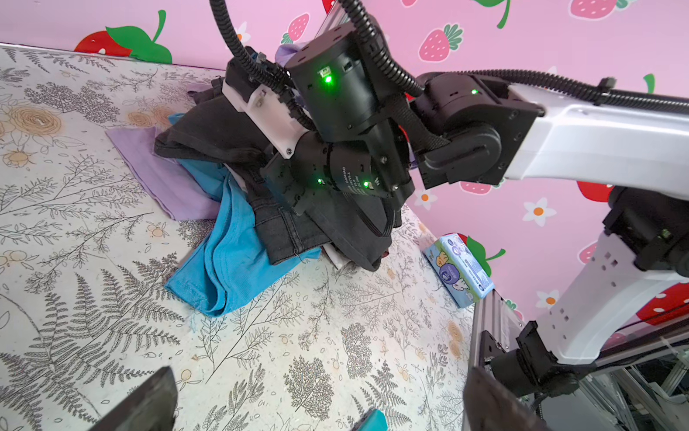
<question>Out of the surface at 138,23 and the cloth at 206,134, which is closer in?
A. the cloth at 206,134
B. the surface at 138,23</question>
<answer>A</answer>
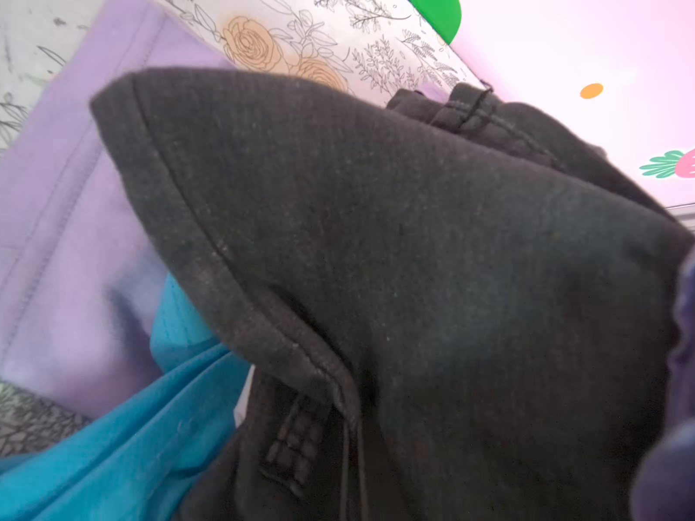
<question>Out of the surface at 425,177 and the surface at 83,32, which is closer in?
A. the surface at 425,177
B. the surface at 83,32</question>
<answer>A</answer>
